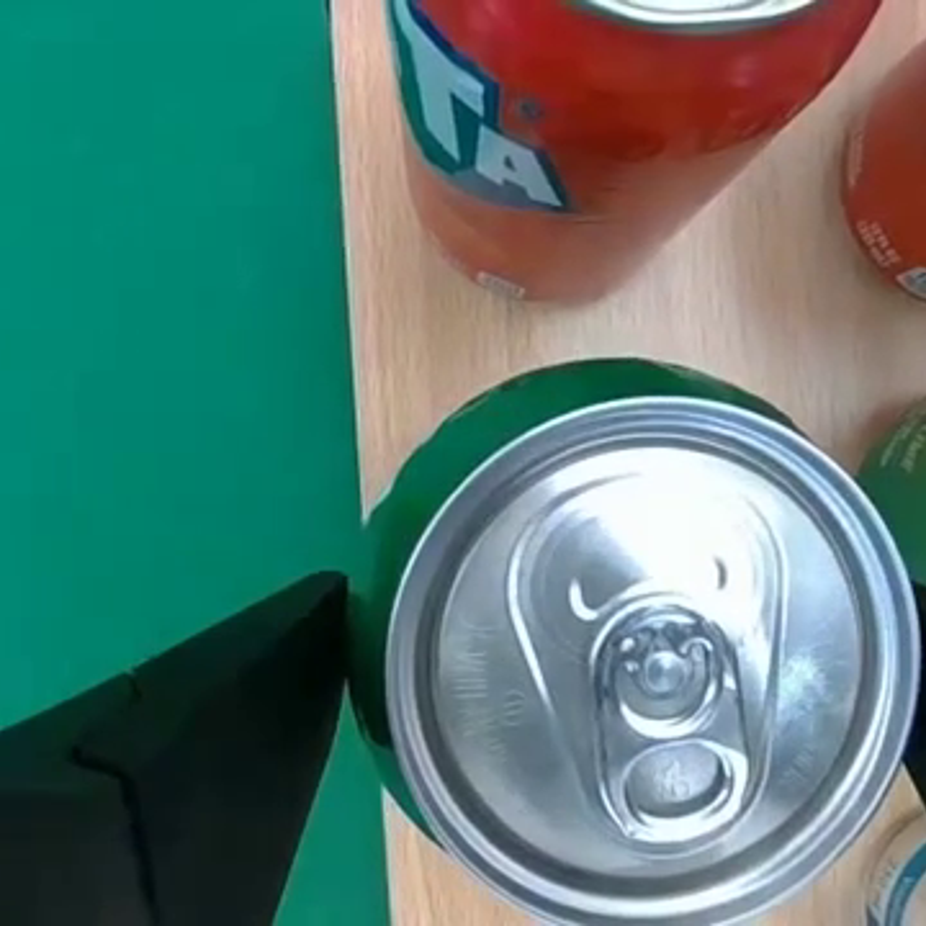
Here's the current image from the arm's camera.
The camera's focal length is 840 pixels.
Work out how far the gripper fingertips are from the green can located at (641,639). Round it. Close to 3 centimeters.
